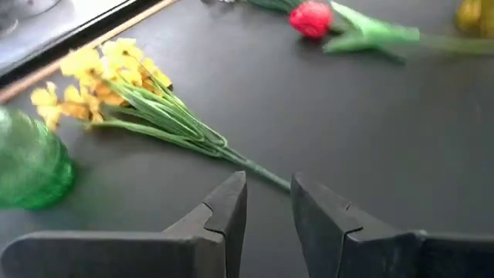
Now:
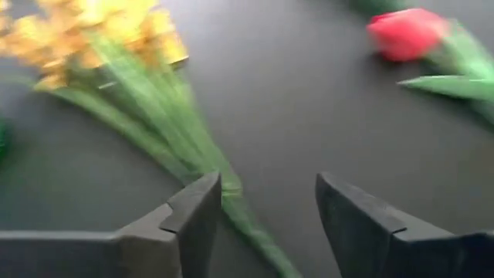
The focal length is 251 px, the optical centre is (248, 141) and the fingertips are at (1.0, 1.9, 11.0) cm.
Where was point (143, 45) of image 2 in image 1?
[143, 82]
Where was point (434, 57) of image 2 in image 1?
[336, 27]
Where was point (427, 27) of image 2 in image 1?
[322, 10]
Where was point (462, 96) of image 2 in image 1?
[364, 46]
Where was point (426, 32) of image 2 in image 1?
[322, 13]
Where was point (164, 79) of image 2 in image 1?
[162, 97]
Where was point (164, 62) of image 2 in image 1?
[160, 89]
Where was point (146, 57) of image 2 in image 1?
[147, 87]
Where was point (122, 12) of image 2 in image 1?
[123, 67]
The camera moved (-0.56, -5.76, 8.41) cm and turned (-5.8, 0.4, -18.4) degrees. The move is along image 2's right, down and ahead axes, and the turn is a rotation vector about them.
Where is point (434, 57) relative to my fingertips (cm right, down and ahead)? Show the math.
In image 1: (336, 27)
Lens distortion: small
With the camera's turn undone = (336, 27) rotated by (5.8, -0.4, 18.4) degrees = (375, 31)
Shift in x = 375 - 434 = -59 px
Pixels from centre = 375 - 248 = 127 px
Depth = (focal length × move right - pixels from centre × move ahead) / shift = (251 × (-0.56) - 127 × 8.41) / (-59) = (-140.56 - 1068.07) / (-59) = -1208.63 / (-59) = 20.5 cm
Right of the camera ≈ 15.4 cm
Down from the camera ≈ -6.9 cm
From the fingertips = (right, down, depth) - fingertips = (15.4, -6.9, 20.5) - (1.0, 1.9, 11.0) = (14.4, -8.8, 9.5) cm
Between the fingers? no
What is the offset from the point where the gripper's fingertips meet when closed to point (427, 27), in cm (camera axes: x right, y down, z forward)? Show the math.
In image 1: (322, 10)
Lens distortion: small
With the camera's turn undone = (322, 10) rotated by (5.8, -0.4, 18.4) degrees = (368, 9)
Shift in x = 368 - 427 = -59 px
Pixels from centre = 368 - 248 = 120 px
Depth = (focal length × move right - pixels from centre × move ahead) / shift = (251 × (-0.56) - 120 × 8.41) / (-59) = (-140.56 - 1009.2) / (-59) = -1149.76 / (-59) = 19.5 cm
Right of the camera ≈ 14.1 cm
Down from the camera ≈ -9.0 cm
From the fingertips = (right, down, depth) - fingertips = (14.1, -9.0, 19.5) - (1.0, 1.9, 11.0) = (13.1, -10.9, 8.5) cm
Between the fingers? no
